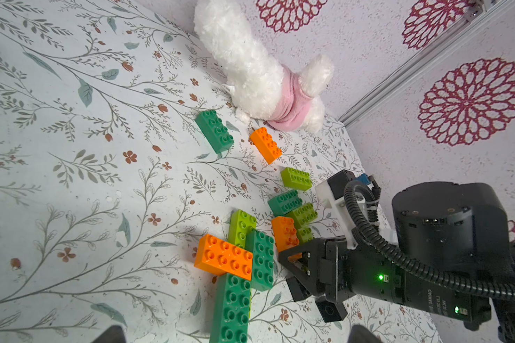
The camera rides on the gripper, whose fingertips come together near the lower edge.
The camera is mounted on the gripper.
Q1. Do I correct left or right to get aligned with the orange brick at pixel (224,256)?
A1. left

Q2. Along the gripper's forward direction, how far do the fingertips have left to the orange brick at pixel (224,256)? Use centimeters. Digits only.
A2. 14.3

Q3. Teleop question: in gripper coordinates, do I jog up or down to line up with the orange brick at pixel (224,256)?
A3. down

